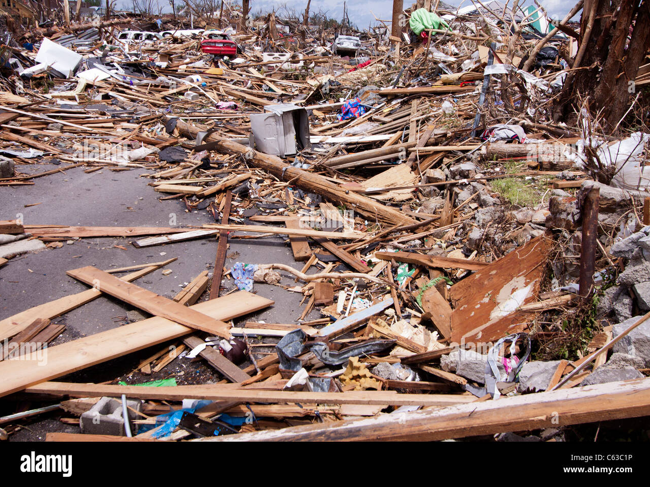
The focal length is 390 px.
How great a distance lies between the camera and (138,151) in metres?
8.34

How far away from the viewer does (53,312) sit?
376 centimetres

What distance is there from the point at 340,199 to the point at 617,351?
424 cm

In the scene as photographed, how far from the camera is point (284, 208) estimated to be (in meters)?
6.53

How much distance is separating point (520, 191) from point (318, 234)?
9.02ft

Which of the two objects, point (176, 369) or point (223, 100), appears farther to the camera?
point (223, 100)

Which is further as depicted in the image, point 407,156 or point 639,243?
point 407,156

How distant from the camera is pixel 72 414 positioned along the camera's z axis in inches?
113

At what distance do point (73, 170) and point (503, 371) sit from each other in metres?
8.02

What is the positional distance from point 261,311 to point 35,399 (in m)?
2.01

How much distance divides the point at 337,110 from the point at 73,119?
276 inches

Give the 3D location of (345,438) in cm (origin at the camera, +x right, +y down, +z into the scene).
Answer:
(12, 112, 227)

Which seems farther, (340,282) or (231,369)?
(340,282)

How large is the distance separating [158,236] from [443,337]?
12.8ft

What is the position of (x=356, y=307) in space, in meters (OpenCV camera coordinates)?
(0.35, 0.72, 4.39)

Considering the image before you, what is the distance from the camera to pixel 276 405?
2.85 meters

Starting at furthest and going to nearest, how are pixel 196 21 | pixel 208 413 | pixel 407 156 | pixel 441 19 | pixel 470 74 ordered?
pixel 196 21 > pixel 441 19 > pixel 470 74 > pixel 407 156 > pixel 208 413

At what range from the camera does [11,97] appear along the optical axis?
10671 millimetres

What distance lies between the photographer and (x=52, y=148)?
27.6ft

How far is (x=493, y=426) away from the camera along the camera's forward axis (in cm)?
213

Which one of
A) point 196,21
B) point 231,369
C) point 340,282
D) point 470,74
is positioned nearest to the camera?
point 231,369

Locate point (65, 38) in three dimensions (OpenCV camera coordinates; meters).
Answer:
(-11.41, -9.01, 17.37)

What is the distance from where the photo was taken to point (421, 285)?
4504 mm
